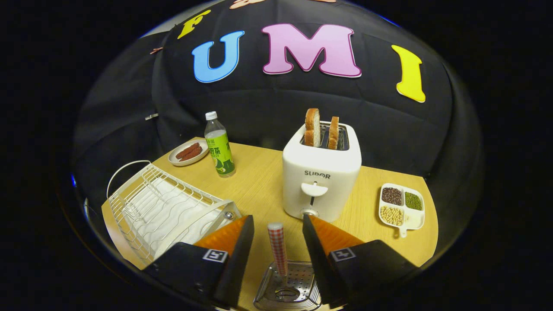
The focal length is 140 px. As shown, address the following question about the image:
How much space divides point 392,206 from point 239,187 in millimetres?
403

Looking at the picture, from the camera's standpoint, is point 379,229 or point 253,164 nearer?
point 379,229

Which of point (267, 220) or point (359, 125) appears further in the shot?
point (359, 125)

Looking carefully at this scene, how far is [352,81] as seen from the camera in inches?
14.21

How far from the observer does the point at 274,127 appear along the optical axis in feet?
1.851

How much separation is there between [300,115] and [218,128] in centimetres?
30.2

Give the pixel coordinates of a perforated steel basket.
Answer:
[286, 287]

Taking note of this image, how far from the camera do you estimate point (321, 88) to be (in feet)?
1.361

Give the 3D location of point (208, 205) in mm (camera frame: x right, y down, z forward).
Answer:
(-172, 122, 293)

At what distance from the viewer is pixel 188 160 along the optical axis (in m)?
0.456

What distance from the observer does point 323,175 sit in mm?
185

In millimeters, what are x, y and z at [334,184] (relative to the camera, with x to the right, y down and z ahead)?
(75, 37, 186)

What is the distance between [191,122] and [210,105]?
24.1cm

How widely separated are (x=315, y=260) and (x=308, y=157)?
0.150 meters

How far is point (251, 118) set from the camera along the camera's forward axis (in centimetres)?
57.1

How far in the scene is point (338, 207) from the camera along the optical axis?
0.219 metres

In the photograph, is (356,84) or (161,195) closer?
(161,195)

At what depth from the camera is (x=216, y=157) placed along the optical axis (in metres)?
0.365

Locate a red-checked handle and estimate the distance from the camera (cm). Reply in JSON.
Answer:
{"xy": [278, 248], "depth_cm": 11.3}
